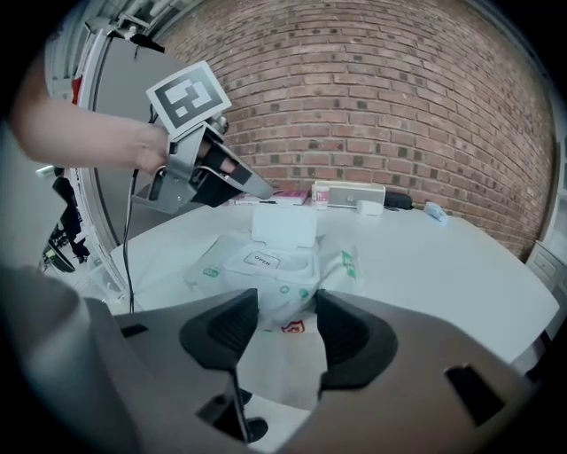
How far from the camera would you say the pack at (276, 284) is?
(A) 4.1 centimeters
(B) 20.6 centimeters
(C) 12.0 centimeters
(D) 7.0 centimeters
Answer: C
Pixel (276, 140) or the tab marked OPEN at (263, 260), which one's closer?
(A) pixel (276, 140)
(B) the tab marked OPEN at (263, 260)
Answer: B
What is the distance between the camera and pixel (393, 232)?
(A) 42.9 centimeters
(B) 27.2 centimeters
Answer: B
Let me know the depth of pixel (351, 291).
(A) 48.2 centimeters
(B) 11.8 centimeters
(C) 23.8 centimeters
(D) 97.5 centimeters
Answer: B
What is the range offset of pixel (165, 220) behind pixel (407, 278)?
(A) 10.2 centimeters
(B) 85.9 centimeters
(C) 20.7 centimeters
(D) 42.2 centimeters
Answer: C
